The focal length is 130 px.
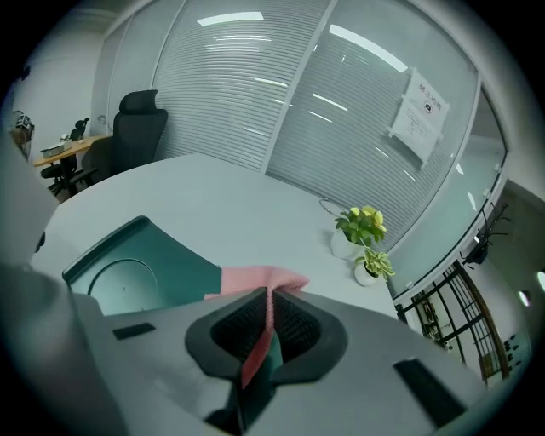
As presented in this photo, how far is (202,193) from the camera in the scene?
13.85 inches

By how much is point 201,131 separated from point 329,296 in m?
0.966

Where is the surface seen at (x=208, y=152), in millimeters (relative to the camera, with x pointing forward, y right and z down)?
(685, -393, -426)

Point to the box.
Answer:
(136, 268)

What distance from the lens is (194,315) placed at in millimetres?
54

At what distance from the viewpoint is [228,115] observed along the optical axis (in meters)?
0.559

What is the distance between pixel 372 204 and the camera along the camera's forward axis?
0.639 m

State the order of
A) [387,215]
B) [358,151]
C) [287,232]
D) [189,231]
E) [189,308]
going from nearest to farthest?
[189,308]
[189,231]
[287,232]
[358,151]
[387,215]

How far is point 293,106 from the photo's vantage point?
49.0cm

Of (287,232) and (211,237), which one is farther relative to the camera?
(287,232)

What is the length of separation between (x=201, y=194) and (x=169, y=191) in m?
0.099

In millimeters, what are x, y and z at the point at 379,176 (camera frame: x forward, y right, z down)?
(554, 579, -241)

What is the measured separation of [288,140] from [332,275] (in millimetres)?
626

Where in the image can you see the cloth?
[255,279]

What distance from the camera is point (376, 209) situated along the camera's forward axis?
0.643m

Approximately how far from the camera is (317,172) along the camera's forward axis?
63.4 centimetres

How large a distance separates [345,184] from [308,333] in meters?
0.730

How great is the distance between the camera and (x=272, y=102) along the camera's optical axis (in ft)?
1.630

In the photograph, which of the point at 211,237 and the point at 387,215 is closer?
the point at 211,237
